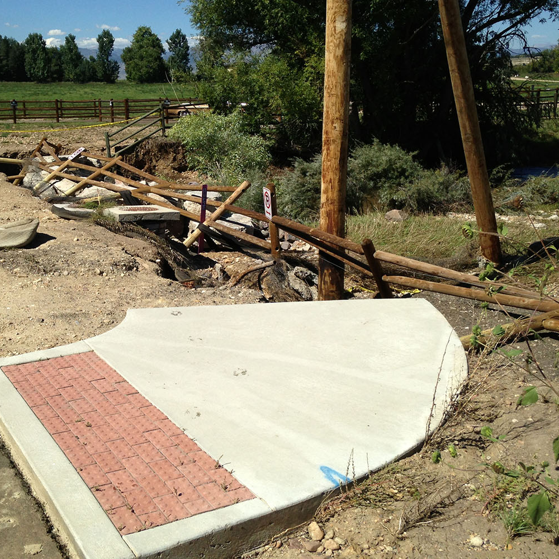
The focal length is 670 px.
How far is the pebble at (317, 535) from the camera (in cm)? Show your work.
Edges: (313, 521), (316, 550)
Real size ≈ 15.6 cm
Size in the image = sqrt((316 - 313)^2 + (550 - 521)^2) = 29 px
Depth = focal length * real size / size in the image = 670 * 15.6 / 29 = 360.4 cm
